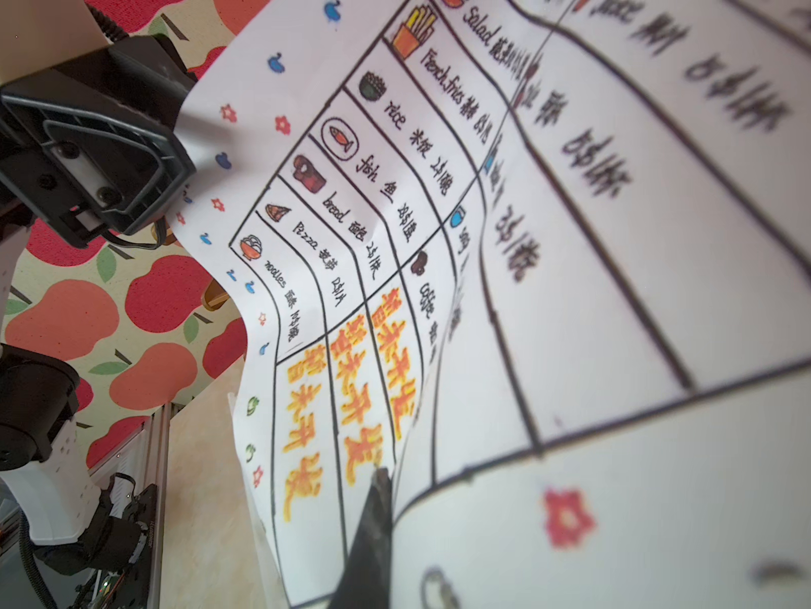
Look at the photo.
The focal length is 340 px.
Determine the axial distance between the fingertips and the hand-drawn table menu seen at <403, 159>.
3.8 inches in the pointing direction.

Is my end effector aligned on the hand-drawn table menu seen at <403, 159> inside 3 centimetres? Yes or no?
no

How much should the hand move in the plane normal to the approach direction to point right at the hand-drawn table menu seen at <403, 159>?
You'd move 0.2 inches right and 2.8 inches up.

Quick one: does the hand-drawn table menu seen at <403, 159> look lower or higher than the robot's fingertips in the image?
In the image, the hand-drawn table menu seen at <403, 159> appears higher than the robot's fingertips.

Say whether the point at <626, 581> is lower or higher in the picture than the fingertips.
In the picture, the point at <626, 581> appears lower than the fingertips.

